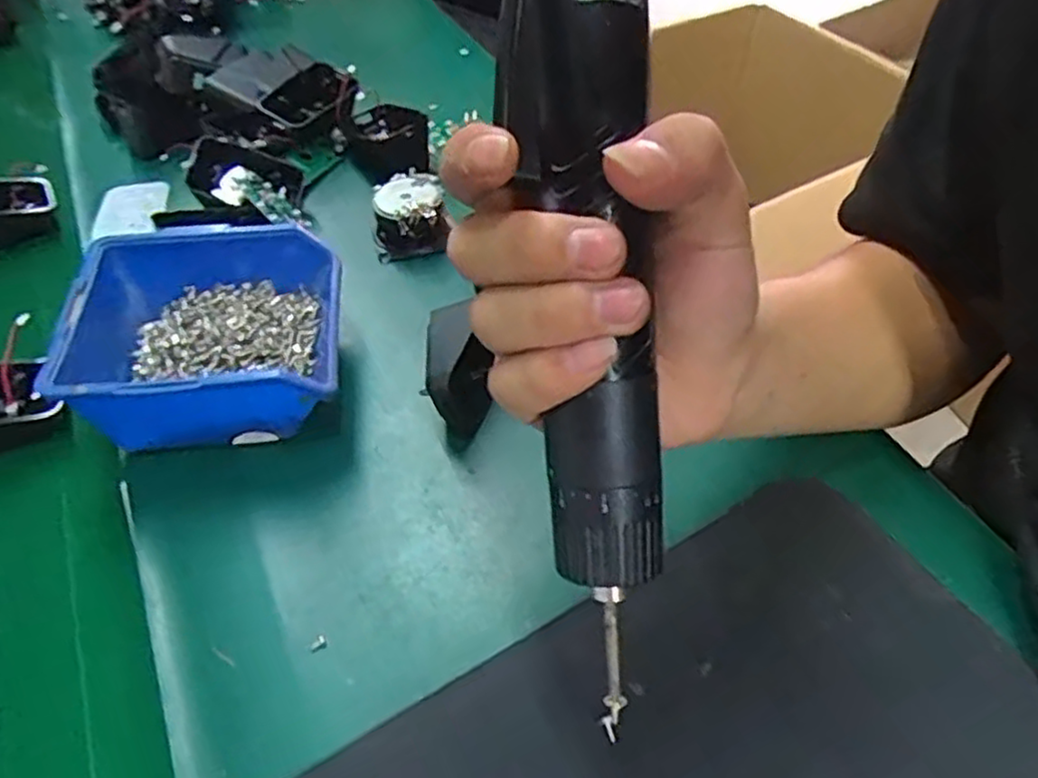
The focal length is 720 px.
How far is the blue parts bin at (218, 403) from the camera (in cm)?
36.8
